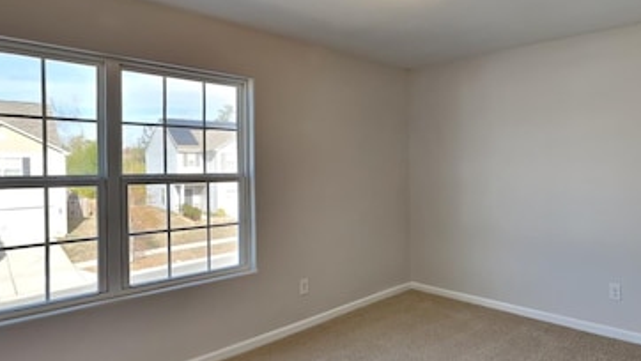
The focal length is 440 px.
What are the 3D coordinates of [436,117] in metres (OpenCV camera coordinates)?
(1.23, -0.65, 4.42)

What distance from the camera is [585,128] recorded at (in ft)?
10.6

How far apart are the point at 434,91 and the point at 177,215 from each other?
2713 millimetres

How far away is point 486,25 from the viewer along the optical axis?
314 centimetres

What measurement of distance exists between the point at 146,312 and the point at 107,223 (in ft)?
2.02

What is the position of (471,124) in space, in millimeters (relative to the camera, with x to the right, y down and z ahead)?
(1494, -546, 4092)

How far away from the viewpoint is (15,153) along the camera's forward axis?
2.67 meters

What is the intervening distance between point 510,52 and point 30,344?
13.0 ft

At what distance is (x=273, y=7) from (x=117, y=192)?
153cm

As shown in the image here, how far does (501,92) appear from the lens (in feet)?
12.5

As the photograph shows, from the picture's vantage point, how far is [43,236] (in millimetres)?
2761

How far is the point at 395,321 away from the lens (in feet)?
12.5

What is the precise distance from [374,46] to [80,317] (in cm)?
289

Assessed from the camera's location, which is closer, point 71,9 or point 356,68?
point 71,9

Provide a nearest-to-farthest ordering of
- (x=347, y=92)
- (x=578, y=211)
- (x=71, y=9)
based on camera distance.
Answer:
(x=71, y=9) < (x=578, y=211) < (x=347, y=92)

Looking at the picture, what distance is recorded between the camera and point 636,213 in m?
2.97

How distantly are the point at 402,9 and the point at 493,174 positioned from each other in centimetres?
182

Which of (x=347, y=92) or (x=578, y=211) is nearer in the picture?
(x=578, y=211)

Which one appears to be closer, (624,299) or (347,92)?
(624,299)

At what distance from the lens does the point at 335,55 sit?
4.03m

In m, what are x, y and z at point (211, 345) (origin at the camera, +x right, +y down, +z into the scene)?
(-0.73, 1.18, 3.30)

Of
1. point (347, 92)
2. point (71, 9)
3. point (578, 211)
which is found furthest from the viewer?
point (347, 92)

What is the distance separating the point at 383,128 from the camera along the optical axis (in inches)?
176
